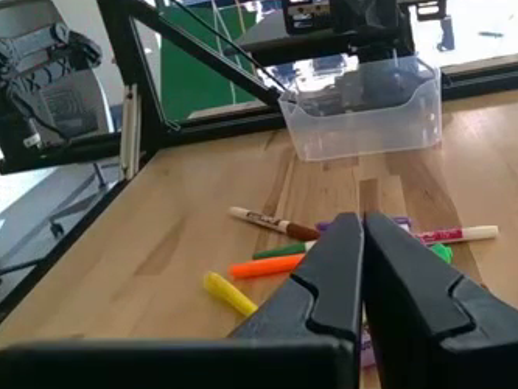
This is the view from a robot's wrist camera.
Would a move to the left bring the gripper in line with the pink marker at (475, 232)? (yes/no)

no

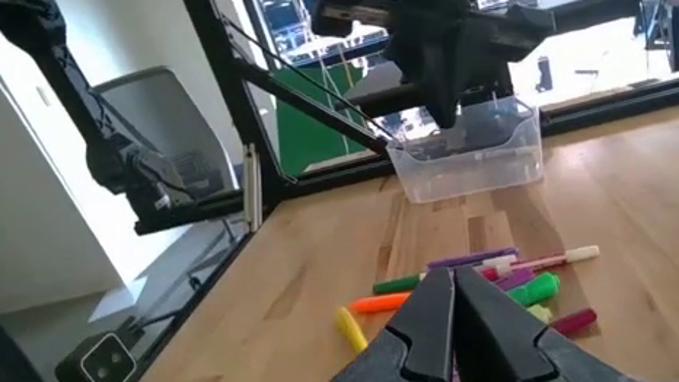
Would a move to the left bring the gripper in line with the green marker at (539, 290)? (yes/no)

no

